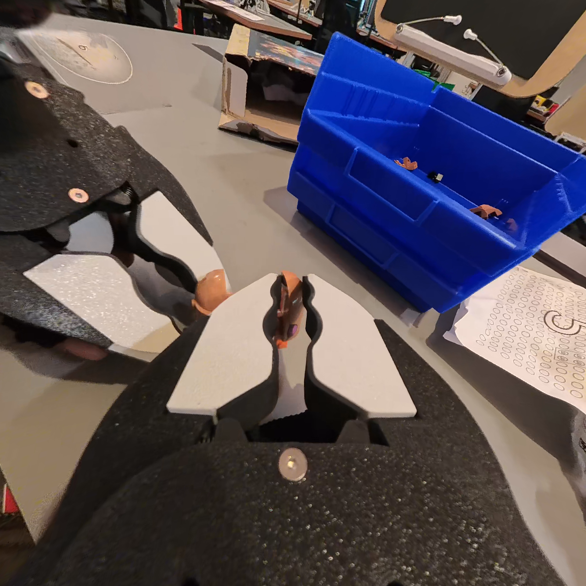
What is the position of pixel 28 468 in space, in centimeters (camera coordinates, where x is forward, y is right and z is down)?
(11.6, -12.5, 8.3)

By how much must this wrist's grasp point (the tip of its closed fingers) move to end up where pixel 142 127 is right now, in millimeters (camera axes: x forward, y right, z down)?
(184, -200, -213)

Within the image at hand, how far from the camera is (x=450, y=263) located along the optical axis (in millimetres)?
194

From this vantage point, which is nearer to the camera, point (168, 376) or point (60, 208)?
point (168, 376)

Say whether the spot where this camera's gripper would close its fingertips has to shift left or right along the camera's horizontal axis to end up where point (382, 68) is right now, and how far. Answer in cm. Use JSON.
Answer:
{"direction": "right", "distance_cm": 9.1}

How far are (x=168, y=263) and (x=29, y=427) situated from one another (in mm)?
107

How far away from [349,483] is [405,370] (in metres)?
0.039

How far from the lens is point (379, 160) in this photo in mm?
192

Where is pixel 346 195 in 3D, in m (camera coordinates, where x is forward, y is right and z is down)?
(0.231, 0.050, -0.092)

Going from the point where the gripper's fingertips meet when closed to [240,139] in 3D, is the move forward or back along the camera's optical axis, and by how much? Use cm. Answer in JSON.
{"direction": "forward", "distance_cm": 23.4}

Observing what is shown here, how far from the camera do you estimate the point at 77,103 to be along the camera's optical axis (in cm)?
10.7

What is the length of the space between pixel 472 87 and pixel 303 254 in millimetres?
3841

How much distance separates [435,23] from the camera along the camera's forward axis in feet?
1.364

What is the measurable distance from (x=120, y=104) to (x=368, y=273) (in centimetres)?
40.8

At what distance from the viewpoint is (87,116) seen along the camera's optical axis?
10.9 cm

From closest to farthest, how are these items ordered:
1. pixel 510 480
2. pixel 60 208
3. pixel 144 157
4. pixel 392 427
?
1. pixel 392 427
2. pixel 60 208
3. pixel 144 157
4. pixel 510 480

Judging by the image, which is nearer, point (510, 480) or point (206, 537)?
point (206, 537)

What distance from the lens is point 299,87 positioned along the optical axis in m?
0.531

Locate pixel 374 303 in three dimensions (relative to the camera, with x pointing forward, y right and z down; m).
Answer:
(0.241, 0.080, 0.011)

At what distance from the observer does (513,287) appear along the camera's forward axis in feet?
0.864

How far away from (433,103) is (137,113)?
0.436 metres

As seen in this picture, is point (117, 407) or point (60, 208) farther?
point (60, 208)

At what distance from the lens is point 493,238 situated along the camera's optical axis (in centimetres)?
16.3

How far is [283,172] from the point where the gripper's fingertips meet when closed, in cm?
26.6

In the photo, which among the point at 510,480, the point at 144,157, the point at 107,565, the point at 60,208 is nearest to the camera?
the point at 107,565

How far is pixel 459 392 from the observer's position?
20.4 centimetres

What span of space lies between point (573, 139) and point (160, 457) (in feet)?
6.658
